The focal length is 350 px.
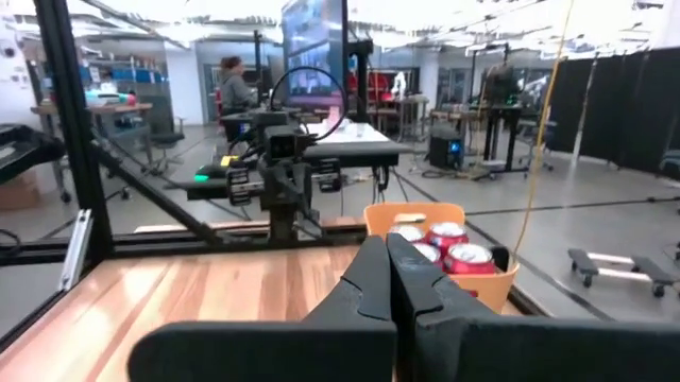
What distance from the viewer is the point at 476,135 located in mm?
5290

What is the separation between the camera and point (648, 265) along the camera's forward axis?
2275 mm

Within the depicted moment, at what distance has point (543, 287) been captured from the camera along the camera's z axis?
2.193m

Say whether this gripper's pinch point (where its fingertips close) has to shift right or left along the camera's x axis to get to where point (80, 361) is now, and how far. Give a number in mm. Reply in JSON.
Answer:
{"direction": "left", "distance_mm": 346}

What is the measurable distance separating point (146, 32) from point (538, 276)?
209.19 inches

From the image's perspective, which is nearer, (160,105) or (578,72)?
(160,105)

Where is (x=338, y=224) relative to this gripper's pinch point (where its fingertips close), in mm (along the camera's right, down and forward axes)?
(-26, 55, 710)

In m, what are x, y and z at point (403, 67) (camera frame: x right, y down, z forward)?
(0.918, -1.989, 5.416)

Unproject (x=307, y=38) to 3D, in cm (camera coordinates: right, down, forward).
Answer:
(-13.3, -55.2, 122.2)

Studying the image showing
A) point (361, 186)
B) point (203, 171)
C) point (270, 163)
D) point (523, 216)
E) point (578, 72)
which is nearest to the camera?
point (270, 163)

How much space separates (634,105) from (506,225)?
303.5cm

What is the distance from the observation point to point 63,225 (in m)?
3.080

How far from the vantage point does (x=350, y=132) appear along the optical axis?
4.629 ft

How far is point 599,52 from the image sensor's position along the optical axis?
498.8 centimetres

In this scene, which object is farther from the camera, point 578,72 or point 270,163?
point 578,72

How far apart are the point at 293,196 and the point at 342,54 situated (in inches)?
24.61

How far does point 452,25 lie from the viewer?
5236 mm

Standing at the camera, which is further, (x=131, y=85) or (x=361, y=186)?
(x=131, y=85)

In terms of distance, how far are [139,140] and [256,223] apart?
4322 mm

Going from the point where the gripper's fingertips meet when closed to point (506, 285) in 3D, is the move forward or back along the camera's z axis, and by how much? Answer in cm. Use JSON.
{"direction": "forward", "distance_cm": 31.1}

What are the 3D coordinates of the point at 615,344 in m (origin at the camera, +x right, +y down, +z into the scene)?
(0.029, 0.016, 0.036)

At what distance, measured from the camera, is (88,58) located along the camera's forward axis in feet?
14.065

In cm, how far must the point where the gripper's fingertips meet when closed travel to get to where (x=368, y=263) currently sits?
2.6

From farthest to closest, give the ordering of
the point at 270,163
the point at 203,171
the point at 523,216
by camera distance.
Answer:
the point at 523,216 > the point at 203,171 > the point at 270,163

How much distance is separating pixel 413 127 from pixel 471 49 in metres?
1.474

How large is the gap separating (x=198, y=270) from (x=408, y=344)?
0.666 metres

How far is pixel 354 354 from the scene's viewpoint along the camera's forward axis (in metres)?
0.036
